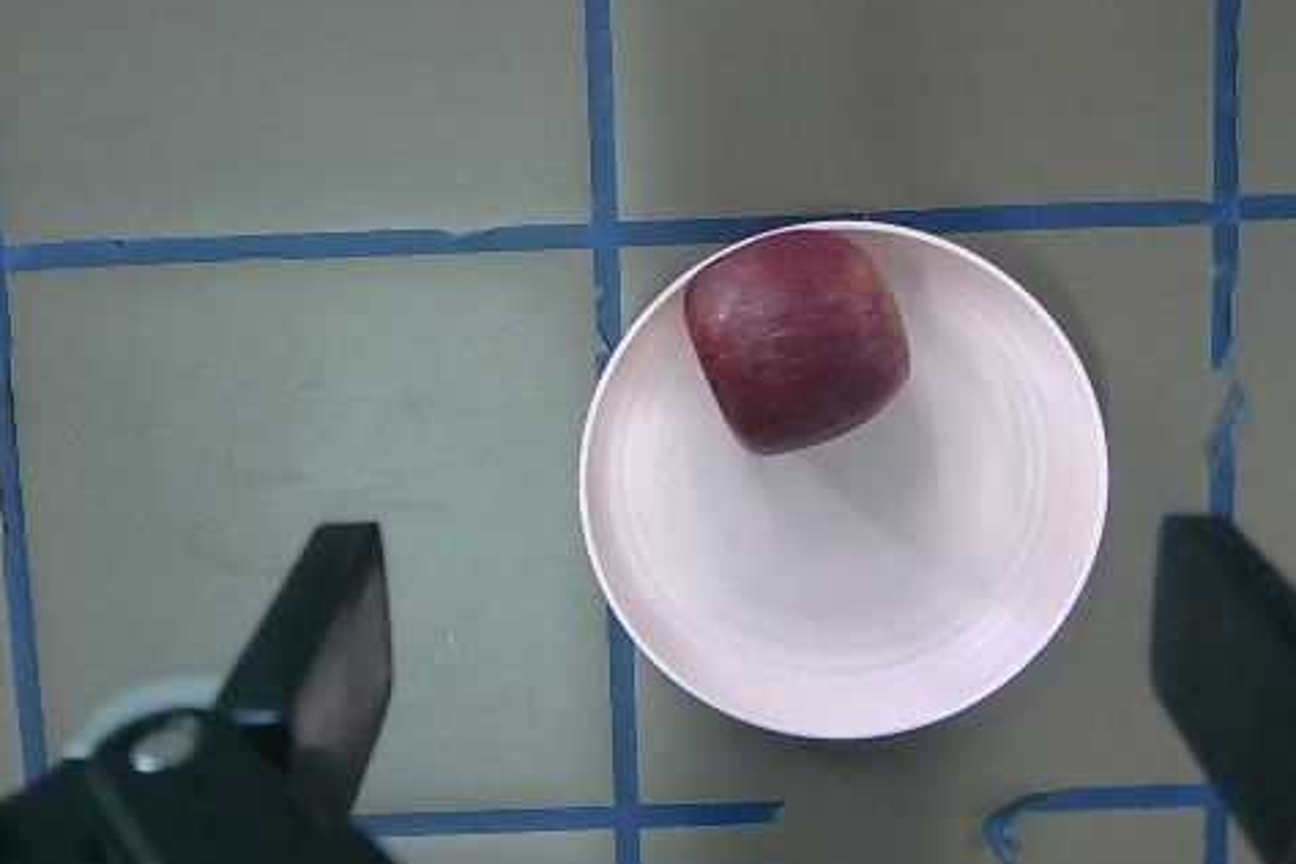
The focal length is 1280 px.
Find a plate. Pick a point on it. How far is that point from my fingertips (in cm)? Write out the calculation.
Where the fingertips would meet: at (767, 554), depth ≈ 15.9 cm
Plate: at (851, 589), depth ≈ 50.5 cm
Ahead = object depth - fingertip depth = 50.5 - 15.9 = 34.6 cm
Right of the fingertips ≈ 5.8 cm
Down from the fingertips ≈ 9.8 cm
Straight-line distance = √(ahead² + right² + down²) = √(34.6² + 5.8² + 9.8²) = 36.4 cm
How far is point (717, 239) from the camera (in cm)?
49.7
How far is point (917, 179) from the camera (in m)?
0.494
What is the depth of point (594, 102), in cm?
49.2
